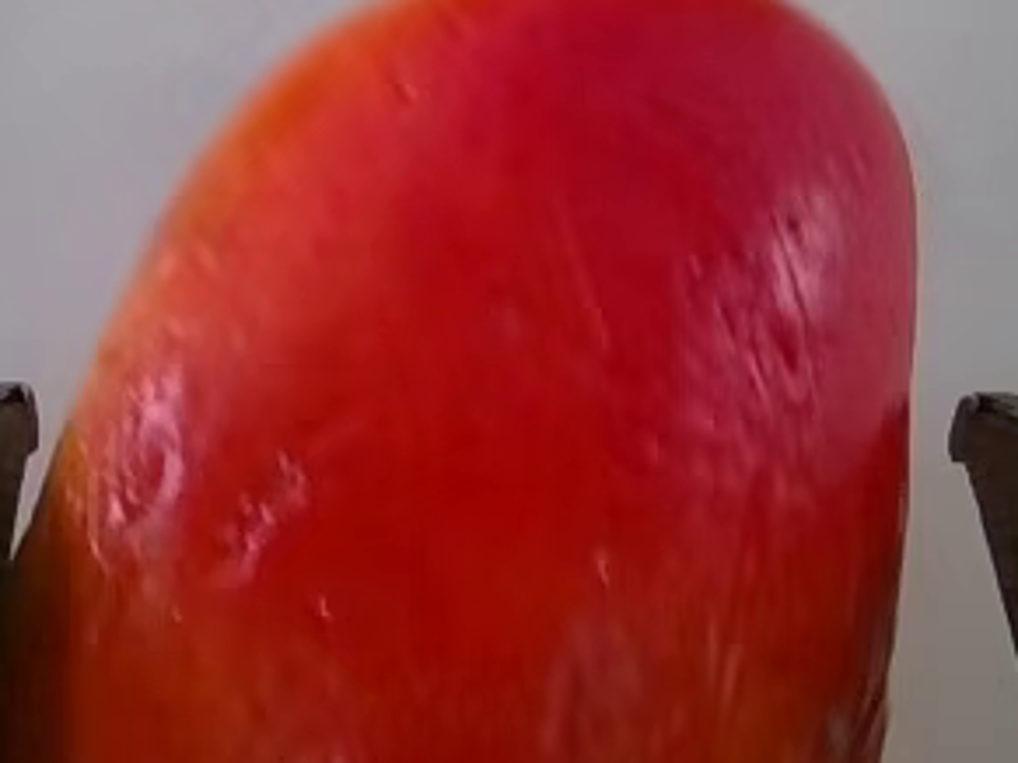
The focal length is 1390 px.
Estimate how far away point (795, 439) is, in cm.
7.6
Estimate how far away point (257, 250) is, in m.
0.078
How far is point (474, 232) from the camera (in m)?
0.076
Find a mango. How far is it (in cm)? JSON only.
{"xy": [484, 610], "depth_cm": 6.8}
